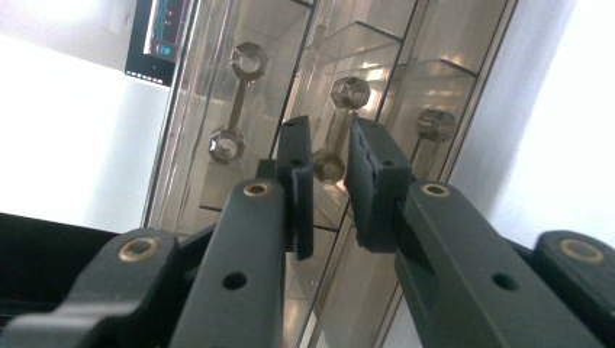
**From where the camera stands, is the spot at (358, 331) or the spot at (389, 180) closer?**
the spot at (389, 180)

**What's the depth of the spot at (415, 36) in this frame? (Unit: m) Roughly is fine.**
0.11 metres

**Guess how far the spot at (93, 141) is from the lens. (Unit: m) Roughly is fine.**
0.90 metres

**Assess if the spot at (23, 158) is at a larger distance from the camera than the spot at (372, 193).**
yes

**Could you check if the spot at (199, 74) is closer to the camera than 0.04 metres?**
no

**What's the length of the vector from the spot at (23, 158) to the spot at (358, 331)? (Unit: m) Roughly is fine.**
1.06 metres

